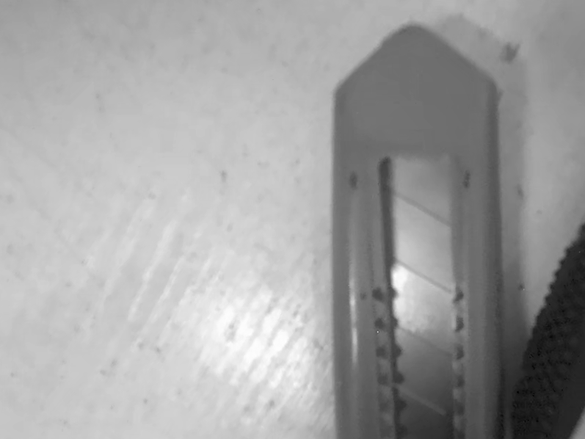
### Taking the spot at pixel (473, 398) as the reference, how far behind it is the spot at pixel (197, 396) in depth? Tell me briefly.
Depth difference is 1.0 in.

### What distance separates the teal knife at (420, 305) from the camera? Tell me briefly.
Roughly 3.2 in.

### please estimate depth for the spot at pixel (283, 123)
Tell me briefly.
I'd say 3.4 in.

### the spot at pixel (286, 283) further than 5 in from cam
no

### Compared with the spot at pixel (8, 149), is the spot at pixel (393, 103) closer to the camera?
yes

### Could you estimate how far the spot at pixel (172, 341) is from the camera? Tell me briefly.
Close to 3.8 in.

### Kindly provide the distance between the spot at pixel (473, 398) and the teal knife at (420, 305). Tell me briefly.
Close to 0.7 in.

